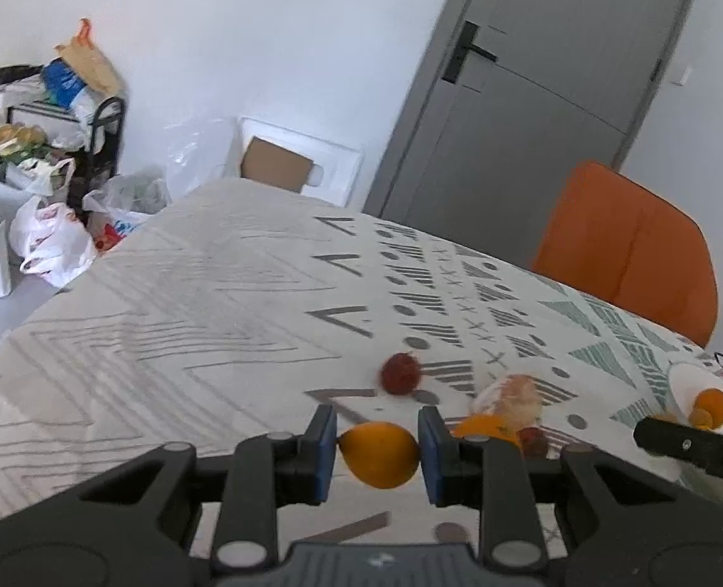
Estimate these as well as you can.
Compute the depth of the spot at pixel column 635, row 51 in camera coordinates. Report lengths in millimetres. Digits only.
1398
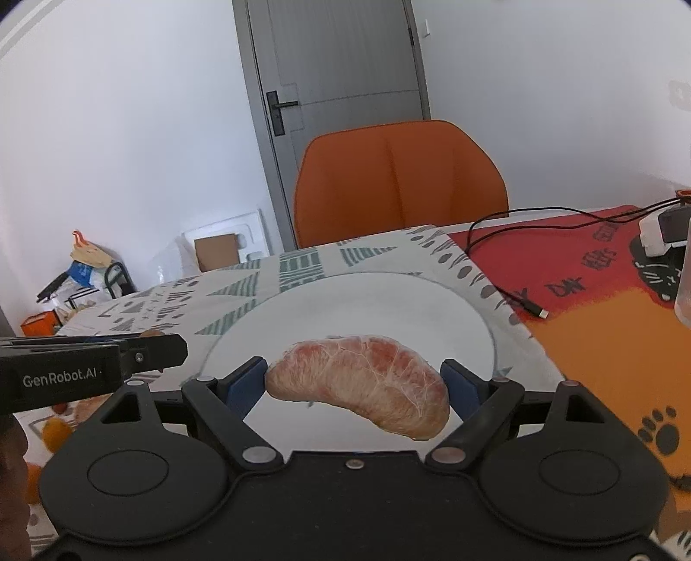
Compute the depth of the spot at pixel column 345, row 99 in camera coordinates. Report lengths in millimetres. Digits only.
1389
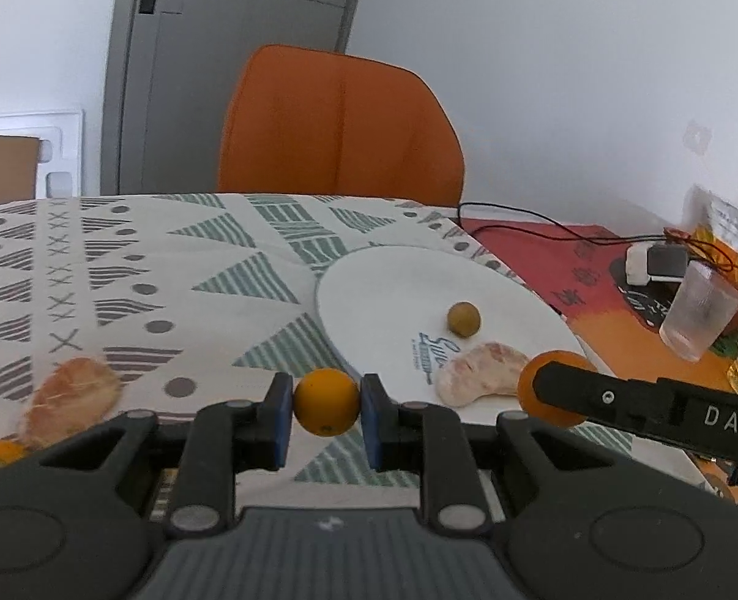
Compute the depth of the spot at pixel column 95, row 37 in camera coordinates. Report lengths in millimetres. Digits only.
1105
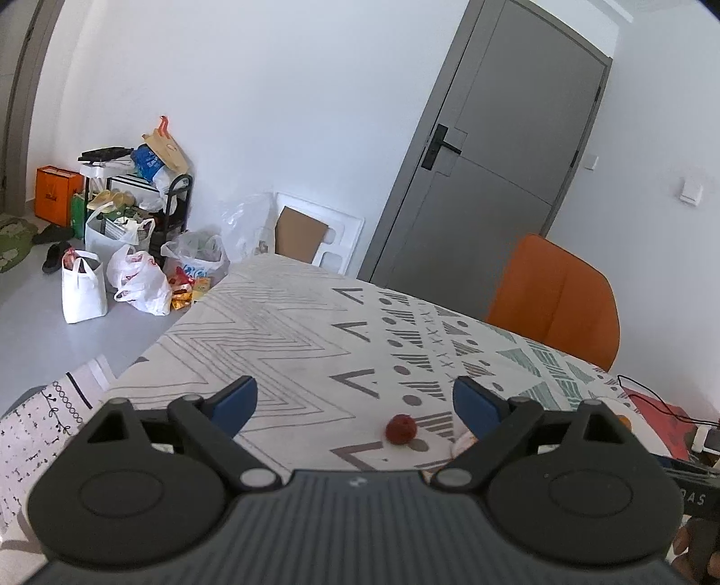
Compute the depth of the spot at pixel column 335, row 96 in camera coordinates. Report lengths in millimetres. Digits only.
1360
